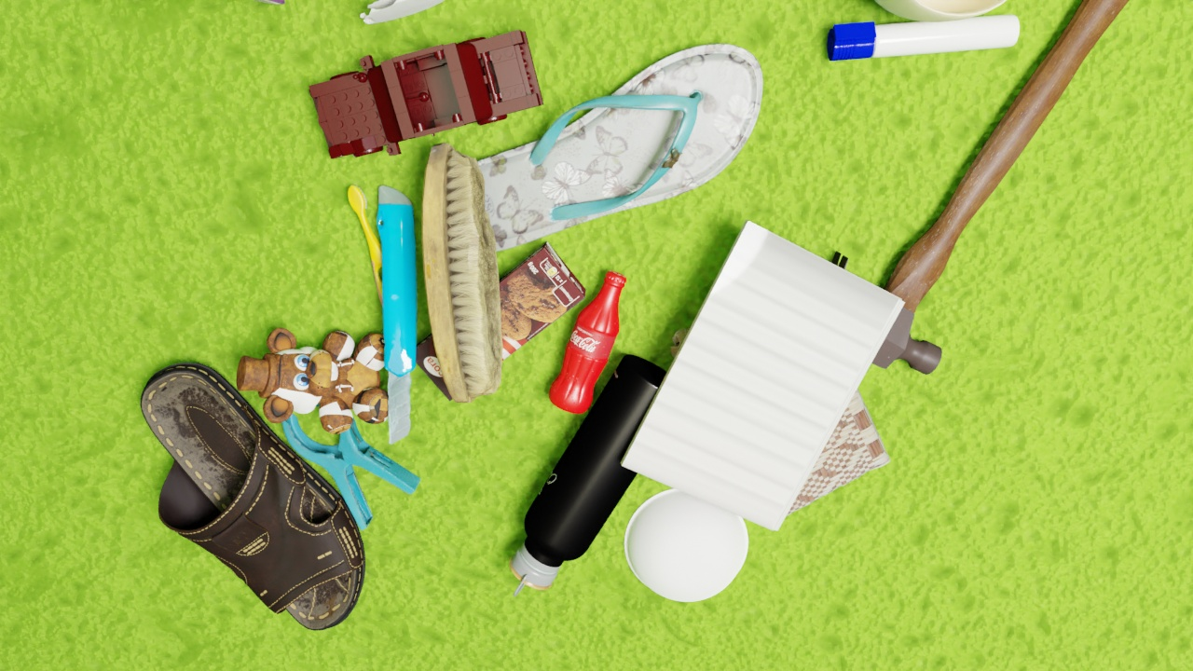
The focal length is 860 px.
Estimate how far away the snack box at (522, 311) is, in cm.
69.5
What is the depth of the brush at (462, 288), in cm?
64.4
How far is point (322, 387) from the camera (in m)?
0.652
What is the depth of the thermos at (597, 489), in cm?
71.7
